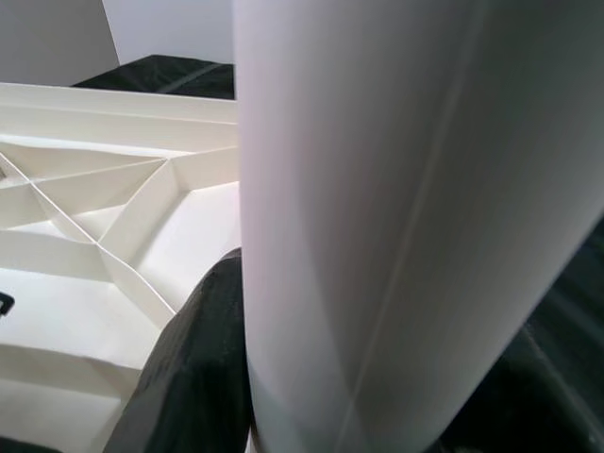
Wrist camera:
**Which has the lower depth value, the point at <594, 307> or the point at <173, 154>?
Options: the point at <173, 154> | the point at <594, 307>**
the point at <594, 307>

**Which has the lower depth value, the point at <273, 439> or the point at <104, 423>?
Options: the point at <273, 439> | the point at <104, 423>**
the point at <273, 439>

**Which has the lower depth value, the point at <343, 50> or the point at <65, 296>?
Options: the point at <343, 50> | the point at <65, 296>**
the point at <343, 50>

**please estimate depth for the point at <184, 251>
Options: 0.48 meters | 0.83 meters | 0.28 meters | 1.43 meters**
0.28 meters

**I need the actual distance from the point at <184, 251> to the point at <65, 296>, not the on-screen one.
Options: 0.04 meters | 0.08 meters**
0.08 meters

